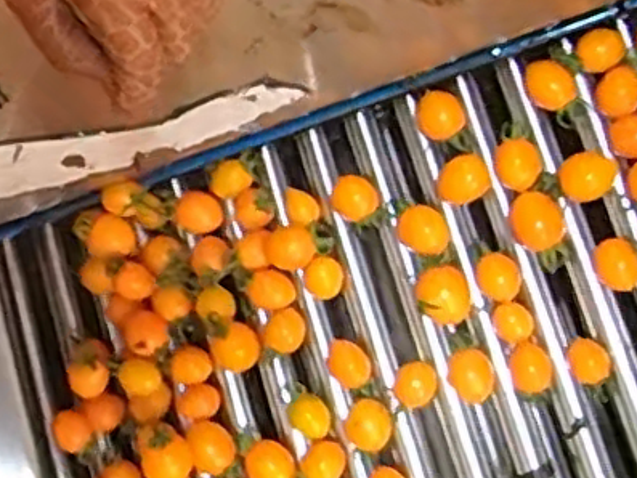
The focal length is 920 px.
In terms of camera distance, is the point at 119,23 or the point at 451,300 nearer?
the point at 119,23

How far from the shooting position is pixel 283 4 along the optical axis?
0.439m

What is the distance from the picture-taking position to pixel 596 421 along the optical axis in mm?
518

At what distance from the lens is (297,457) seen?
54.9 centimetres

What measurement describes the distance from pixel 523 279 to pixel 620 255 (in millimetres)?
53

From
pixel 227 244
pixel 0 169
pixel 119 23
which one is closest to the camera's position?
pixel 119 23

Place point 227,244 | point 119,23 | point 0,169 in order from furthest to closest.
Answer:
1. point 227,244
2. point 0,169
3. point 119,23

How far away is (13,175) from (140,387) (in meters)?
0.145

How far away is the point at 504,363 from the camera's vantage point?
53.1cm

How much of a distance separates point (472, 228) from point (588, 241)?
6.5 cm

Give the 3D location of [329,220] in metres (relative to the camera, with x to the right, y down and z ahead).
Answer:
(0.007, -0.011, 0.563)

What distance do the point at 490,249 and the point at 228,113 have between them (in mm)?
171

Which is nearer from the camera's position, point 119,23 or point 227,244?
point 119,23

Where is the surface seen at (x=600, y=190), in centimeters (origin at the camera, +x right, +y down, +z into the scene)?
(15.2, -2.7, 50.8)

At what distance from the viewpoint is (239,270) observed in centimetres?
55.7

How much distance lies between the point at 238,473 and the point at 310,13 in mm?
273

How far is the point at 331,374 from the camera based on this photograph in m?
0.552

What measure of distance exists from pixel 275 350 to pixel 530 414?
0.494 ft

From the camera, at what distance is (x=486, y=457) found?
0.533 metres

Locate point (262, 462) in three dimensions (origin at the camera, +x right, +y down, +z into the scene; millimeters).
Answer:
(-33, 131, 547)

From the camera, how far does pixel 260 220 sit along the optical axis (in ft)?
1.855

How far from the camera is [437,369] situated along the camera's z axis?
0.540 m
